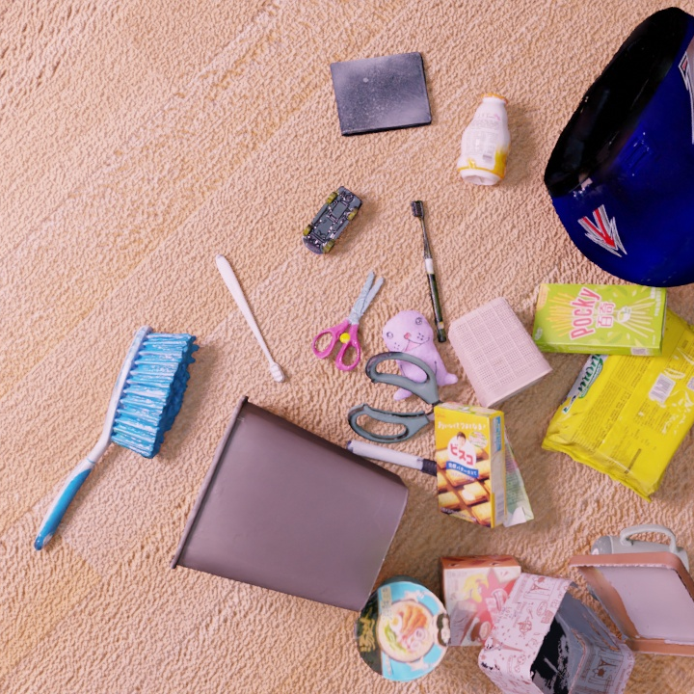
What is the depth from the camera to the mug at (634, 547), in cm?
107.8
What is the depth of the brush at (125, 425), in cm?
108.7
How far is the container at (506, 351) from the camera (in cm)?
108.6
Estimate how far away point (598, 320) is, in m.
1.071
